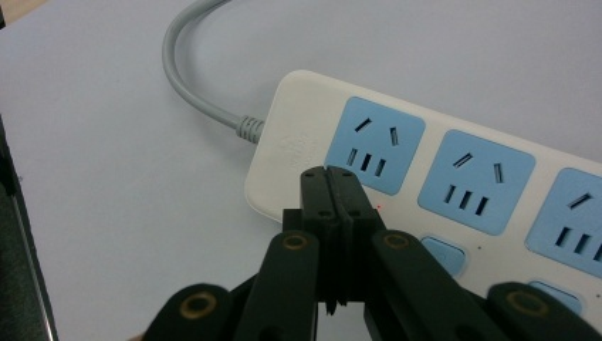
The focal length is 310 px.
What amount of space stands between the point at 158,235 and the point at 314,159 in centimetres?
11.4

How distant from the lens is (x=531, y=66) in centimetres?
16.7

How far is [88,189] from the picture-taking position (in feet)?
0.666

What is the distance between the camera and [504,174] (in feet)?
0.399

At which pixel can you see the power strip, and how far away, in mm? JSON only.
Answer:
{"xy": [428, 162], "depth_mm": 129}

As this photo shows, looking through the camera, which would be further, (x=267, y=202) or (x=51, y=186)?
(x=51, y=186)

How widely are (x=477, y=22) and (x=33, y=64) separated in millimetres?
308

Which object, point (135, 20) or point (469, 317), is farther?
point (135, 20)

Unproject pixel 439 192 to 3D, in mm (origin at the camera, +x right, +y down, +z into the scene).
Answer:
(58, 9, 128)

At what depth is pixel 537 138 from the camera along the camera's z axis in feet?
0.526

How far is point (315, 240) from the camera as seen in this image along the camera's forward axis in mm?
73

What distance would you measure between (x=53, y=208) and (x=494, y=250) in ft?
0.848

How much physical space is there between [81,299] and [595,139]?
0.304 m

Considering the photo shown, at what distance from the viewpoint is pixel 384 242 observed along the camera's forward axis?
72mm

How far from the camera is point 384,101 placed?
13.3 cm

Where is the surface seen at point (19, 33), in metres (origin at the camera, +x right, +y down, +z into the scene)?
(-0.218, -0.106, 0.238)

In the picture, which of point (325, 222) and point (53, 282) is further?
point (53, 282)

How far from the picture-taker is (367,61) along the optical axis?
184 mm
